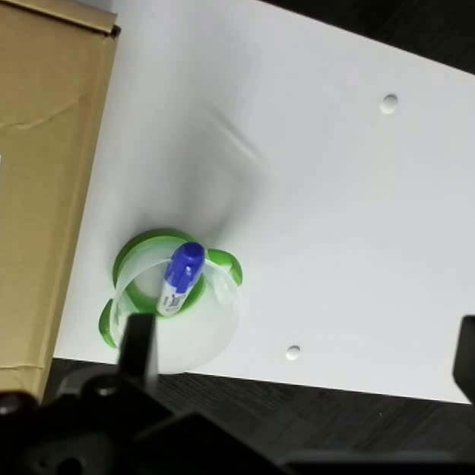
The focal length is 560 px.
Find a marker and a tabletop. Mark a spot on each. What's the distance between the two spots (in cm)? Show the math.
Marker: pixel (180, 280), depth ≈ 34.4 cm
Tabletop: pixel (397, 227), depth ≈ 47.3 cm
Gap in the image plane ≈ 18.4 cm
Depth gap = 47.3 - 34.4 = 12.9 cm
Straight-line distance = sqrt(gap in the image plane^2 + depth gap^2) = sqrt(18.4^2 + 12.9^2) = 22.5 cm
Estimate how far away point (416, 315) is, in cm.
52.0
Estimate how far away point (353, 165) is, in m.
0.439
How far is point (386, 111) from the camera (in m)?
0.426
